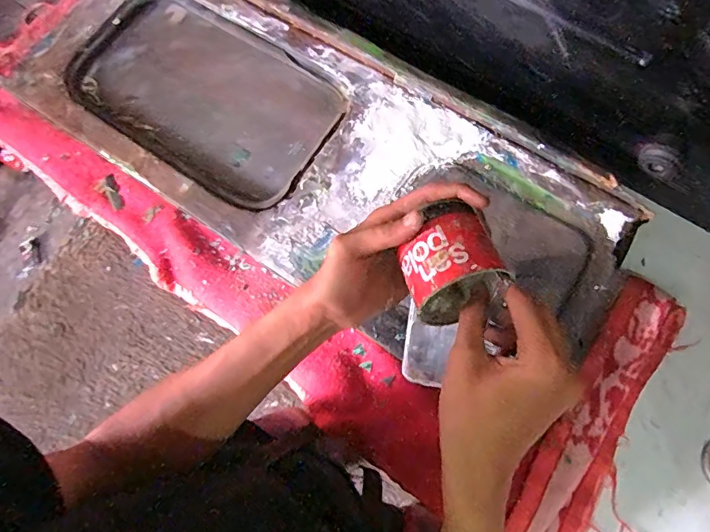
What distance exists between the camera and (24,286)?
58.47 inches

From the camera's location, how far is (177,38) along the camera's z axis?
0.766m

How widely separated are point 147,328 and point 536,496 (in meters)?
1.195

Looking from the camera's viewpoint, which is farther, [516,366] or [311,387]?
[311,387]

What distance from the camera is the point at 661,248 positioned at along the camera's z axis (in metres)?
0.683

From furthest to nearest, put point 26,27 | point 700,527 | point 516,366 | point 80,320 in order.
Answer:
point 80,320 → point 26,27 → point 700,527 → point 516,366

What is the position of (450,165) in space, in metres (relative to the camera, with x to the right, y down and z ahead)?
(0.145, -0.152, 0.664)

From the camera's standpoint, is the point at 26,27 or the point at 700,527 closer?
the point at 700,527

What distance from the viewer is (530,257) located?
625mm

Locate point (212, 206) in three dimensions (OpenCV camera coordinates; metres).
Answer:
(-0.210, -0.090, 0.688)

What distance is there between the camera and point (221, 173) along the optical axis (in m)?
0.714

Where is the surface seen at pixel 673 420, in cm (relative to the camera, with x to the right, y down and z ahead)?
(44.4, 21.3, 62.4)

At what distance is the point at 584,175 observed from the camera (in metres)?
0.629

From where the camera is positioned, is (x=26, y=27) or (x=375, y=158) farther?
(x=26, y=27)

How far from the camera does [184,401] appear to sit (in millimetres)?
375

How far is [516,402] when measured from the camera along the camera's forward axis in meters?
0.271

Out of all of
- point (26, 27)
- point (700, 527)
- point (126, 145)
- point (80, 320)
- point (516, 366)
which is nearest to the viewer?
point (516, 366)

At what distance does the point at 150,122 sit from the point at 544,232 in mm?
644

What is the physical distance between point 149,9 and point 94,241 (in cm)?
90.5

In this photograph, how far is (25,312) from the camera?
4.726 ft

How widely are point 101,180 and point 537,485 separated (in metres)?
0.813

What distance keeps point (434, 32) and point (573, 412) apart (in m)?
0.582

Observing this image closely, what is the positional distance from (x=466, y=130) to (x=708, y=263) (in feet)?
1.418
